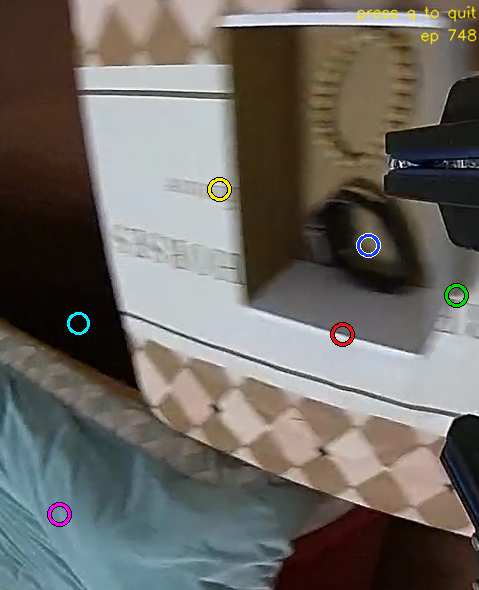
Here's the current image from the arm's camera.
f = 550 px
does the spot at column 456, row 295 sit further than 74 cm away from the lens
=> nope
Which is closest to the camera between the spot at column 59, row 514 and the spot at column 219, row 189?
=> the spot at column 219, row 189
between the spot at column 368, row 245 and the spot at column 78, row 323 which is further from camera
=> the spot at column 78, row 323
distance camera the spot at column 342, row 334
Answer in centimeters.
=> approx. 31.1 cm
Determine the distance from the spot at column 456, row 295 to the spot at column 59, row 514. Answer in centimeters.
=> approx. 54.7 cm
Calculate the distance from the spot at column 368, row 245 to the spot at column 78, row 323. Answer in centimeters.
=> approx. 130.1 cm
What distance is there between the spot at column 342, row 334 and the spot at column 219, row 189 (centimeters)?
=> approx. 15.8 cm
